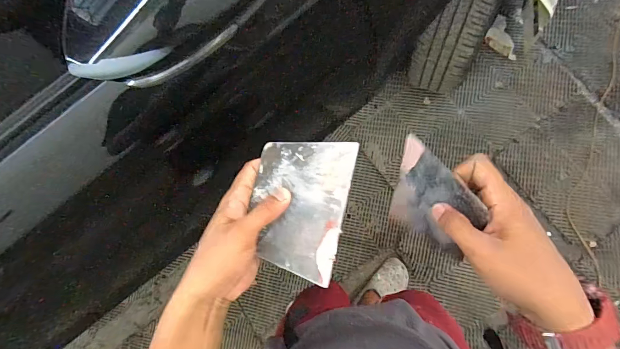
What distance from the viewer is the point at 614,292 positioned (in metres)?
1.263

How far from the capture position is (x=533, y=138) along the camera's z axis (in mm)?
1322

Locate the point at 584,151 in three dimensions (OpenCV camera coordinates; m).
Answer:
(1.031, -0.086, 1.327)

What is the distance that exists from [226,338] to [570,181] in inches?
56.46

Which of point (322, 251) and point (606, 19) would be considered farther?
point (606, 19)

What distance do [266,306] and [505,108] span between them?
124.6cm

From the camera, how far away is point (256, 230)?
339 millimetres

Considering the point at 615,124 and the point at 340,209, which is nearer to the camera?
the point at 340,209

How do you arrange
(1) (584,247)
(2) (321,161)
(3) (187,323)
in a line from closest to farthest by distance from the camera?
(3) (187,323), (2) (321,161), (1) (584,247)

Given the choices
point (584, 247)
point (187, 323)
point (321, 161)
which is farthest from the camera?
point (584, 247)

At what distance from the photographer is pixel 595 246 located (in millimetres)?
1287

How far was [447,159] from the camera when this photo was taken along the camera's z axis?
139.6 centimetres

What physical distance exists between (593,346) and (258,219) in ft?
0.947

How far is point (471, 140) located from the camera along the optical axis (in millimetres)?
1389

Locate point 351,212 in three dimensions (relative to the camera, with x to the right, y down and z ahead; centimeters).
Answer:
(16.9, 15.7, 146.3)

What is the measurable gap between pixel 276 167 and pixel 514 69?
1.382 metres

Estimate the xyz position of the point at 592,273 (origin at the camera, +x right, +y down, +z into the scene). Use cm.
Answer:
(101.0, 35.4, 127.6)

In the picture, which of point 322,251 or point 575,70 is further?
point 575,70

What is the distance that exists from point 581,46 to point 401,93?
683 millimetres

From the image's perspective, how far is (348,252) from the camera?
145.2 centimetres

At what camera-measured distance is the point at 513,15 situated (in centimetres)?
136.5

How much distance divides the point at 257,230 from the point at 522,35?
1.483 m

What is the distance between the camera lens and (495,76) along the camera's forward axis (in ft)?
4.564
